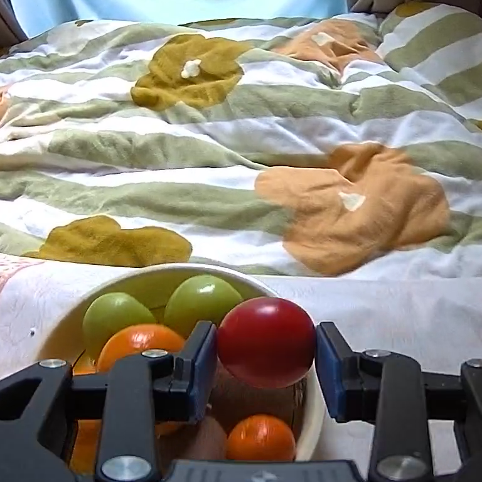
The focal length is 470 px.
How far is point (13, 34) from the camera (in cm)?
136.7
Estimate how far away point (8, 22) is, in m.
1.342
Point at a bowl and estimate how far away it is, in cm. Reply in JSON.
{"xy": [299, 404], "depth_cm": 26.0}
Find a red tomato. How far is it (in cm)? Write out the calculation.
Pixel: (267, 336)
Edge pixels: (266, 297), (266, 388)
Apparent size = 388 - 297 = 91 px
Physical size: about 2.7 cm
Distance from the camera = focal length * physical size / apparent size = 470 * 2.7 / 91 = 13.9 cm
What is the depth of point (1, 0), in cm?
128.3
